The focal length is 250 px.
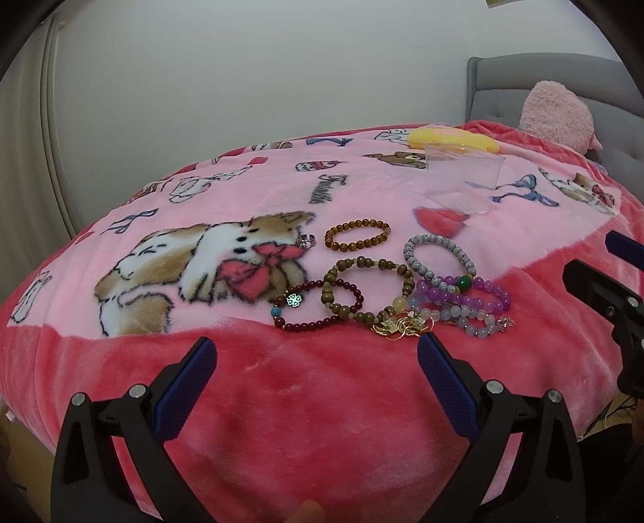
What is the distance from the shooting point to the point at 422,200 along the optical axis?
11.96 inches

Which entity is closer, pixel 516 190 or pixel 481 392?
pixel 481 392

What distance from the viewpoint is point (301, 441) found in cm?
10.7

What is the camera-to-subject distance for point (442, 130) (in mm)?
670

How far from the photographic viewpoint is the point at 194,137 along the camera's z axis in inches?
45.89

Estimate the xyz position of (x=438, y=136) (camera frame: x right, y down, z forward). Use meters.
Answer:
(0.362, -0.404, 0.602)

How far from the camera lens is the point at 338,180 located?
0.414 m

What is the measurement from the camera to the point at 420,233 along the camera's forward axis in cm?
23.4

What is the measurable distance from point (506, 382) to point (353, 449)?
0.098 m

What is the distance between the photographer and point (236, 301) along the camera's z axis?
19.4 cm

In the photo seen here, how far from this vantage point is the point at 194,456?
9.6 centimetres

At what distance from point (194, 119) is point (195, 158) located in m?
0.245

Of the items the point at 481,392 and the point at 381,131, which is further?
the point at 381,131

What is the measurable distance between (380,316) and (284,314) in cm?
7.1

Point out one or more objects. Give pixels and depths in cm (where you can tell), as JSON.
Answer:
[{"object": "clear plastic box", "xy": [462, 177]}, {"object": "small silver ring", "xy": [305, 241]}, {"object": "gold charm", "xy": [402, 326], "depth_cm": 15.9}]

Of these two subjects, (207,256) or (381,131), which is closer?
(207,256)

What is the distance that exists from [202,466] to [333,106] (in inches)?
58.89

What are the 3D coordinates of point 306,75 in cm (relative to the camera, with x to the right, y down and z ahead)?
(-6.4, -107.9, 104.9)
